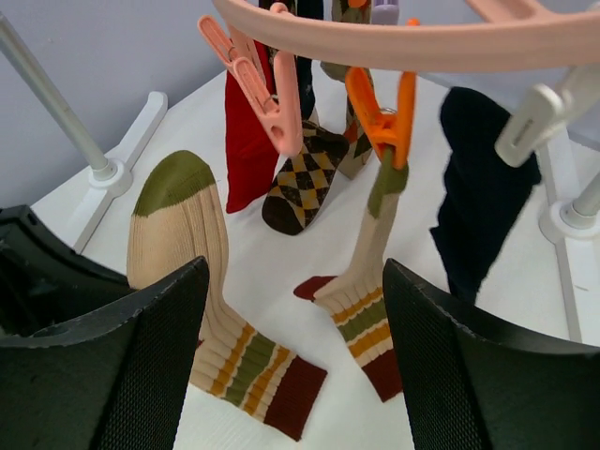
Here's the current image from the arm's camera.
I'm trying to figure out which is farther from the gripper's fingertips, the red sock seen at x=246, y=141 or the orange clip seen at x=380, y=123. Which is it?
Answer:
red sock
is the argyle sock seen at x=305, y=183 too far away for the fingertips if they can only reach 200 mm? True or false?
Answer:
True.
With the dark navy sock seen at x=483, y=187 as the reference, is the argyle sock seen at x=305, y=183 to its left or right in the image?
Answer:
left
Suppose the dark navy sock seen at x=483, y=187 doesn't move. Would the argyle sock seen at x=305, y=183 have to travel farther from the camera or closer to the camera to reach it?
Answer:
closer
